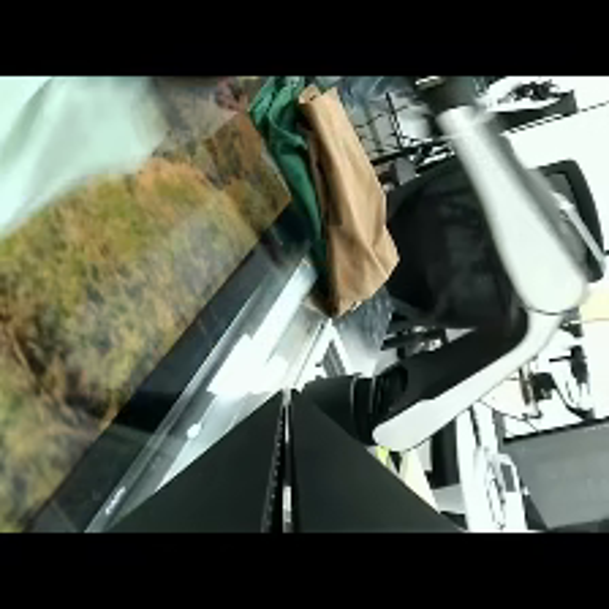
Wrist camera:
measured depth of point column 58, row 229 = 53.1 centimeters
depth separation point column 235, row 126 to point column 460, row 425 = 86.7 centimeters
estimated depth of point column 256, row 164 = 87.8 centimeters
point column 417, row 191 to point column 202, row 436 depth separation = 109.8 centimeters
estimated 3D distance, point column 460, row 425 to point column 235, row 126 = 114.5 centimeters
